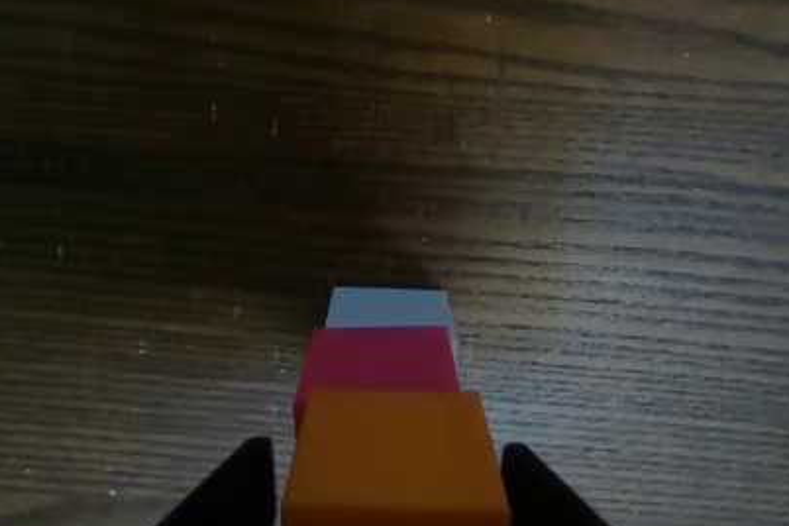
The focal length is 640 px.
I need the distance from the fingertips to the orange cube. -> approximately 29 millimetres
